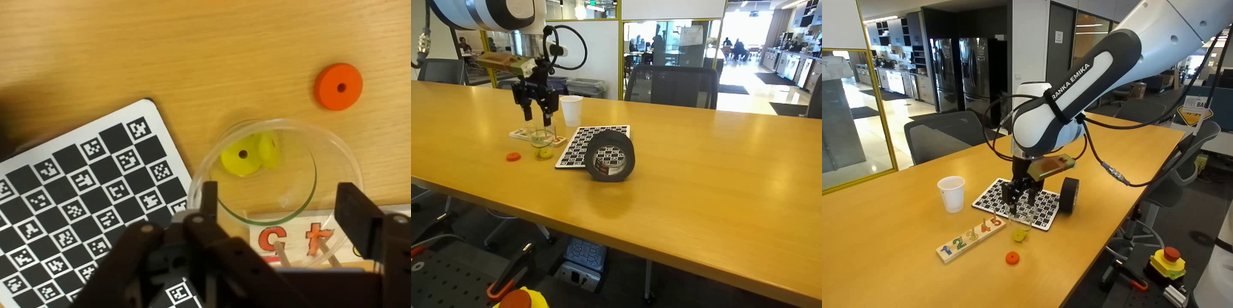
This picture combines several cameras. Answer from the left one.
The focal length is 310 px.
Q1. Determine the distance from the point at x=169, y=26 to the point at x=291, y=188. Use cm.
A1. Around 17.1 centimetres, point to point.

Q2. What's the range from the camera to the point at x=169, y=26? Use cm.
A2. The point at x=169, y=26 sits about 23.8 centimetres away.

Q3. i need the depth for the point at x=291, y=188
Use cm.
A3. Looks like 28.3 centimetres.

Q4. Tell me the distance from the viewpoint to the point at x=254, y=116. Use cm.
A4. Maybe 26.1 centimetres.

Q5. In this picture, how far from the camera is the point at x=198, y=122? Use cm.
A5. Estimated at 26.2 centimetres.

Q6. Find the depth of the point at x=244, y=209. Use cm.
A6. The depth is 28.8 centimetres.

